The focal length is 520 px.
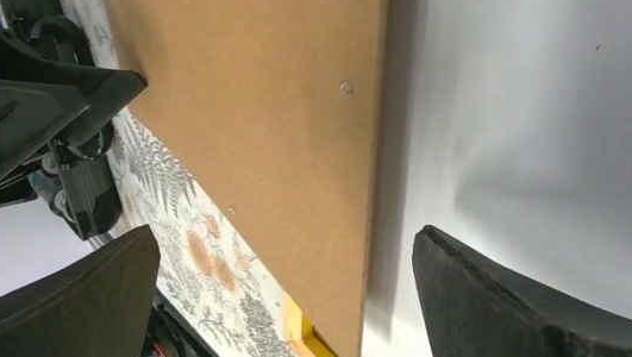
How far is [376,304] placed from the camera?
0.745ft

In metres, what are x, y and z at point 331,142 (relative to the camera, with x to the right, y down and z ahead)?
(0.005, -0.013, 0.189)

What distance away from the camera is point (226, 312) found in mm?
397

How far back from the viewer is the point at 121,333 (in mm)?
113

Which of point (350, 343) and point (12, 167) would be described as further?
point (12, 167)

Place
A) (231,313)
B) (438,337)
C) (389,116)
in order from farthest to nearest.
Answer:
(231,313) > (389,116) > (438,337)

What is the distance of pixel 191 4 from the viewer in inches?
9.89

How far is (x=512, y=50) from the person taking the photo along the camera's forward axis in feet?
0.446

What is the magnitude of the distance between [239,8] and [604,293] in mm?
165

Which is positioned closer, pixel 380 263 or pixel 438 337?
pixel 438 337

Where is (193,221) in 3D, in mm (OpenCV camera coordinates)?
(-93, 33, 387)

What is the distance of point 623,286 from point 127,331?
12.3 cm

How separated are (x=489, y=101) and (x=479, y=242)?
0.047 metres

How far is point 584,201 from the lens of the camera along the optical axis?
13.5cm

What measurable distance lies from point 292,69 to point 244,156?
75 millimetres

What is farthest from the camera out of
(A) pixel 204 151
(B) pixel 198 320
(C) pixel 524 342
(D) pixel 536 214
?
(B) pixel 198 320

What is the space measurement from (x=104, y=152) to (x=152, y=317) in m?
0.234

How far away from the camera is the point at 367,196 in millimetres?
183

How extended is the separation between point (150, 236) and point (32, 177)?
1.882 feet

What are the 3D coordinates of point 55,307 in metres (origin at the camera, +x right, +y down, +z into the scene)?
(-0.043, 0.022, 0.083)

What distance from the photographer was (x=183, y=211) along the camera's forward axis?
399 mm

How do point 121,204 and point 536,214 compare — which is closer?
point 536,214

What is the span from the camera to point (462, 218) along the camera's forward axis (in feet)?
0.560
